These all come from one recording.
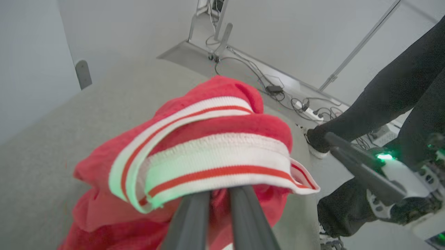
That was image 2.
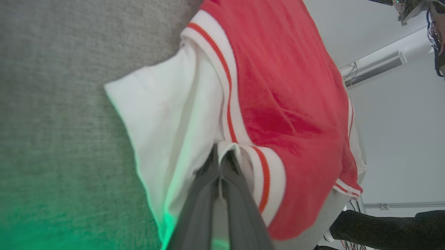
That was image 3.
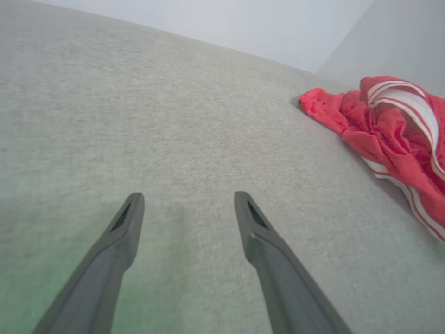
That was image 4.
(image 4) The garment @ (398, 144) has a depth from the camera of 267 millimetres.
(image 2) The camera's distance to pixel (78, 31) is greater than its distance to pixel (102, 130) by 91 millimetres.
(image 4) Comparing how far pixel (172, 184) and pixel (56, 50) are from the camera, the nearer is pixel (172, 184).
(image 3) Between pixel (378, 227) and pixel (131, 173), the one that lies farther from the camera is pixel (378, 227).
